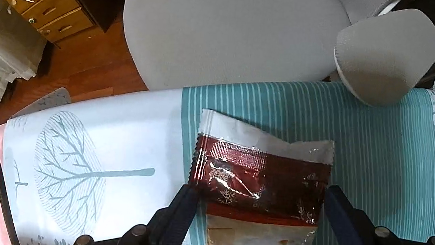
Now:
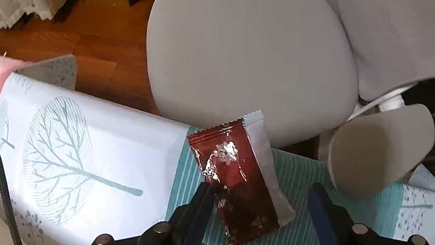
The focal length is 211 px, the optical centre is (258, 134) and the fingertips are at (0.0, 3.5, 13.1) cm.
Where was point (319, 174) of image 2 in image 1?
[336, 94]
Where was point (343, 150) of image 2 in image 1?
[352, 58]
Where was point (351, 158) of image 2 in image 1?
[363, 64]
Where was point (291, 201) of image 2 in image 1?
[316, 130]
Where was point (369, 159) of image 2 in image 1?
[382, 65]
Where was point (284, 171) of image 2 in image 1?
[297, 100]
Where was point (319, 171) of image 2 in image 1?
[334, 91]
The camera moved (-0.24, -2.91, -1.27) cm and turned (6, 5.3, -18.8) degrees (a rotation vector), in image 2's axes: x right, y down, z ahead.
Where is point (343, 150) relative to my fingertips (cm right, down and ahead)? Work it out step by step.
Match in image 1: (352, 58)
Lens distortion: too large to triangulate
Depth by eye ≈ 14.0 cm
Right of the camera ≈ 6.0 cm
Down from the camera ≈ 1.2 cm
From the fingertips = (right, down, depth) − fingertips = (6.0, 1.2, 14.0) − (0.0, 3.5, 13.1) = (6.0, -2.3, 0.9) cm
Would the fingertips close on that exact spot? no
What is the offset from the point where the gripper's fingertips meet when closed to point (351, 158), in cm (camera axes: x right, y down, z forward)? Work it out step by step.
Match in image 1: (363, 64)
Lens distortion: too large to triangulate
Depth by eye ≈ 14.1 cm
Right of the camera ≈ 6.7 cm
Down from the camera ≈ 1.7 cm
From the fingertips = (right, down, depth) − fingertips = (6.7, 1.7, 14.1) − (0.0, 3.5, 13.1) = (6.7, -1.8, 1.0) cm
Would the fingertips close on that exact spot? no
